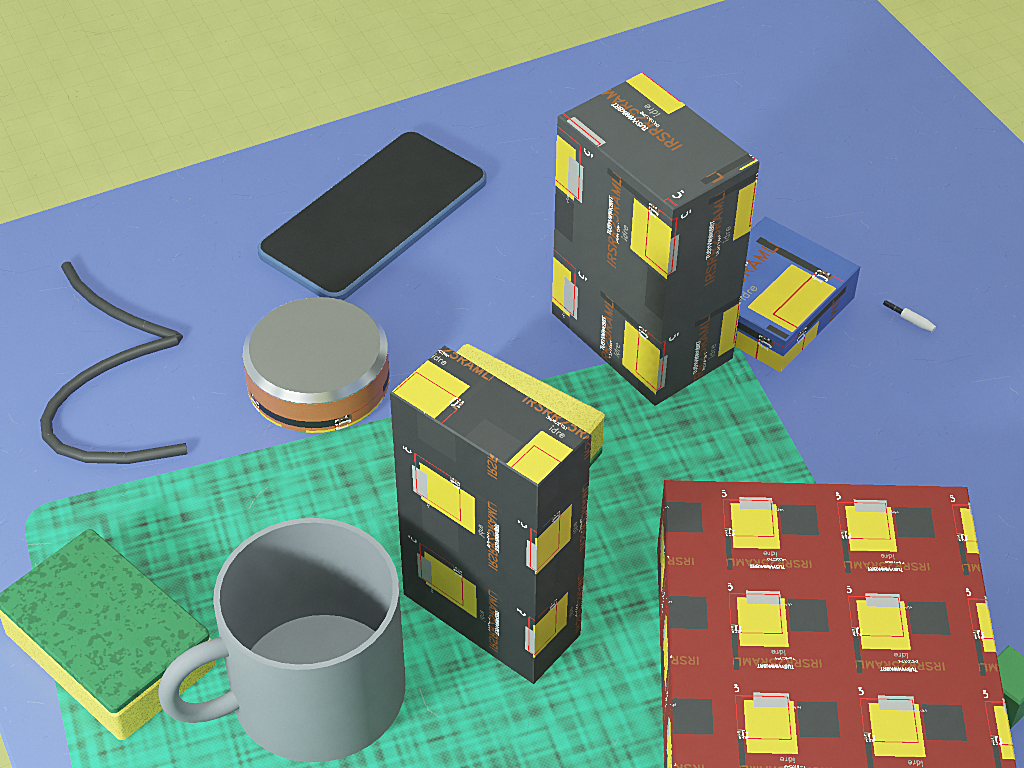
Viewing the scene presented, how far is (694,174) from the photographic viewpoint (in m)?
1.002

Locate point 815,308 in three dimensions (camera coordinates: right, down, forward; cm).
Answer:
(18.3, -4.5, 111.7)

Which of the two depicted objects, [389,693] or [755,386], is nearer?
[389,693]

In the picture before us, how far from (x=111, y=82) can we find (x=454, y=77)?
47.1 cm

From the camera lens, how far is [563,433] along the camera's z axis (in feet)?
2.853

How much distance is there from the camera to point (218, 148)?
8.074ft

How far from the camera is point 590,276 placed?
3.579ft

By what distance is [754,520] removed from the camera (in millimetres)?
968

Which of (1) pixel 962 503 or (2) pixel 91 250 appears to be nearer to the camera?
(1) pixel 962 503

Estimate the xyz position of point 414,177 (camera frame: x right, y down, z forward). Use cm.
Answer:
(-6.4, -13.6, 122.5)

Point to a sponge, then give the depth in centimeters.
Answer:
(101,630), 95.7 centimeters

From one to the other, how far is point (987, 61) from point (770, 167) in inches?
57.56

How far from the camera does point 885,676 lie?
905mm

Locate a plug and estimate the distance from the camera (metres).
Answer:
(911, 317), 1.145 metres

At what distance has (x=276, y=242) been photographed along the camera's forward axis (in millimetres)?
1183

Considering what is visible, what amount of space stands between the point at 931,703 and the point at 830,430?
0.234m

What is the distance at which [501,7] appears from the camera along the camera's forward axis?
2666mm

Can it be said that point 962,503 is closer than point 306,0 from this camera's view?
Yes

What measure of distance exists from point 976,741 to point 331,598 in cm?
33.8
